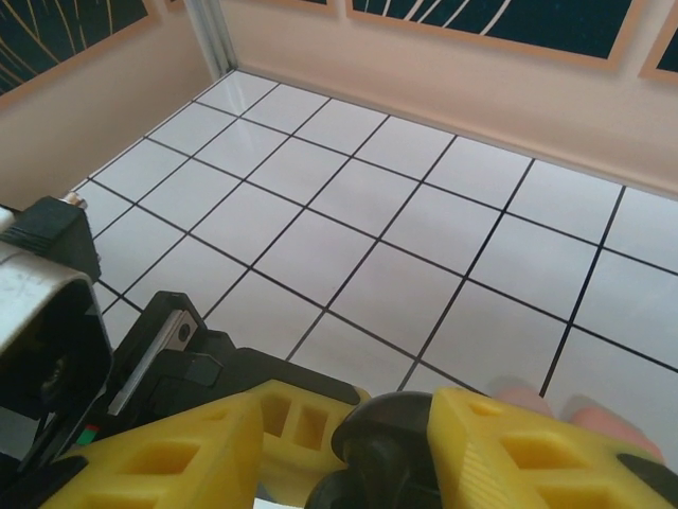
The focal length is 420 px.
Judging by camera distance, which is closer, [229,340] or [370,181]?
[229,340]

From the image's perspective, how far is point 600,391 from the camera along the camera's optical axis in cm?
33.5

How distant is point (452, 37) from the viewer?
0.49 metres

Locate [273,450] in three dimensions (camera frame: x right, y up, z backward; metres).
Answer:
(-0.016, -0.048, -0.104)

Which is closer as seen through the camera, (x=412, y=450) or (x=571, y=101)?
(x=412, y=450)

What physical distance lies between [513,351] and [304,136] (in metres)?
0.38

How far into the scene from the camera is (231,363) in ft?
0.39

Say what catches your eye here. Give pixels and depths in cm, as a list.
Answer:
- case (381,451): 9.5 cm

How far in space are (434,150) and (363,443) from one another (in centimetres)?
48.3

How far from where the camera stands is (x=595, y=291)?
0.39 meters

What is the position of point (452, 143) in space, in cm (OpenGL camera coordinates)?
(14.6, 14.7, -53.4)

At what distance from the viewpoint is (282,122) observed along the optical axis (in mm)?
600

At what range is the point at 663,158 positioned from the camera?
1.463 feet

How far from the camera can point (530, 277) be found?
405 mm

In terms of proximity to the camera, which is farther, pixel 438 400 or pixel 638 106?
pixel 638 106

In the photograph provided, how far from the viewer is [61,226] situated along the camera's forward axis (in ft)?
0.26

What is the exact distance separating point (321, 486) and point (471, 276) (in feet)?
1.12

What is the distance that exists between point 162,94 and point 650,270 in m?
0.71
